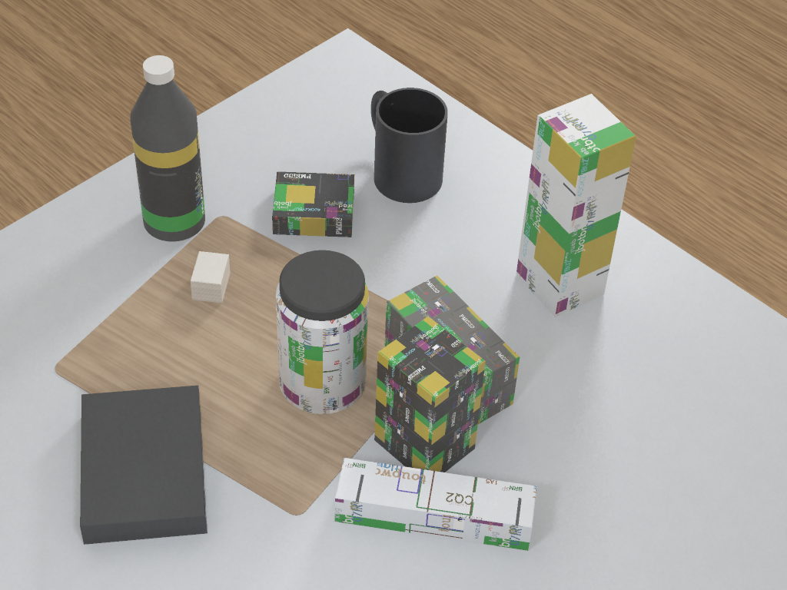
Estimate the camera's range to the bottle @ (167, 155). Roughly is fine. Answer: Roughly 5 feet.
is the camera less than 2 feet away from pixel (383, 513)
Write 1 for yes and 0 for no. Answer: 0
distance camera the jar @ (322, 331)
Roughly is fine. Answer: Approximately 5 feet.
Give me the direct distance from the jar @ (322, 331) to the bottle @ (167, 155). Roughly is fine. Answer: Around 1 foot, point to point.
